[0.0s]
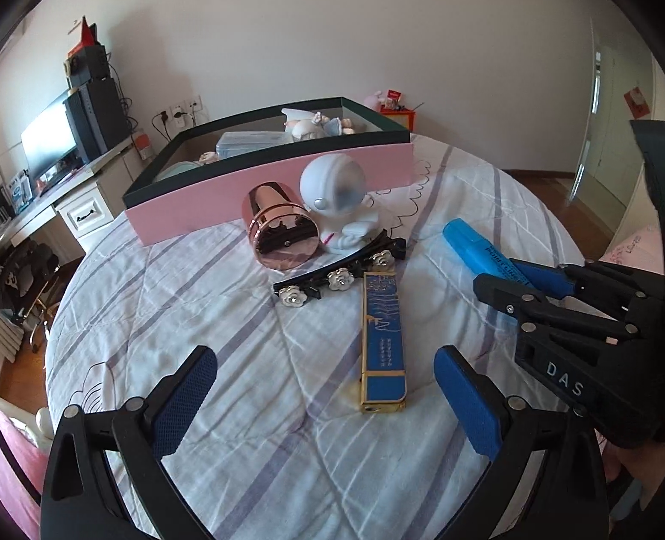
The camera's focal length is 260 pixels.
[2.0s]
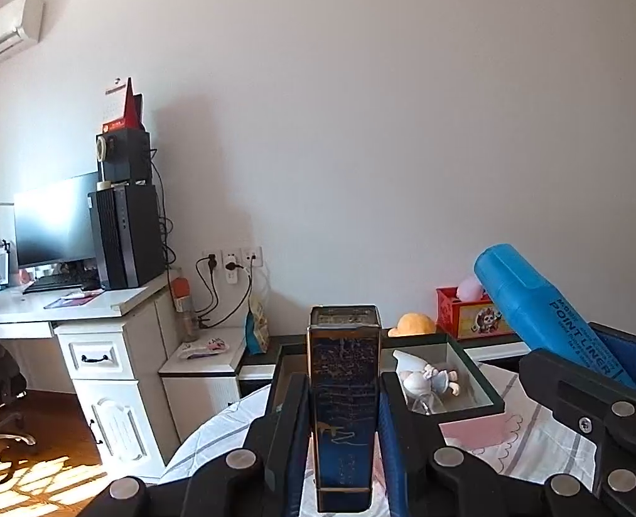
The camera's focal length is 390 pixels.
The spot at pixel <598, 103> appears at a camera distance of 58.1 inches.
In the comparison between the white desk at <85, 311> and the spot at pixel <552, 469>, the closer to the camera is the spot at pixel <552, 469>.
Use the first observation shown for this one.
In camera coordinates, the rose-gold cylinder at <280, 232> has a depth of 6.4 inches.
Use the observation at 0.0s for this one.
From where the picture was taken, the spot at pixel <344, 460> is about 3.6 inches away.
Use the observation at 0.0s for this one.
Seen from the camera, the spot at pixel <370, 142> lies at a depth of 8.4 inches.
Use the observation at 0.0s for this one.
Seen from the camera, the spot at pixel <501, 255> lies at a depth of 6.0 inches.
